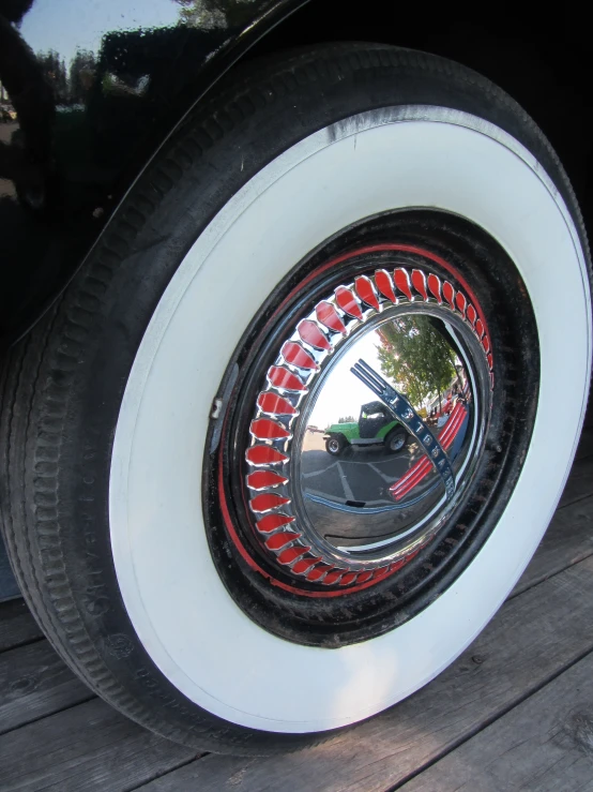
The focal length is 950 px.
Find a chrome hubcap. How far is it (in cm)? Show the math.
Position in the image: (361, 426)
Opposite edges: (303, 578), (434, 275)
Span in the image = sqrt((434 - 303)**2 + (578 - 275)**2) = 330 px
True span ~ 25.3 cm
Distance from the camera = focal length * true span / span in the image = 950 * 25.3 / 330 = 72.8 cm
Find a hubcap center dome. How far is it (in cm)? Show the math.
Position in the image: (373, 439)
Opposite edges: (338, 551), (435, 311)
Span in the image = sqrt((435 - 338)**2 + (551 - 311)**2) = 259 px
True span ~ 20.1 cm
Distance from the camera = focal length * true span / span in the image = 950 * 20.1 / 259 = 73.7 cm
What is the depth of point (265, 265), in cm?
63.6
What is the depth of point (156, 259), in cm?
59.5
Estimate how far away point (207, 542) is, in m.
0.670
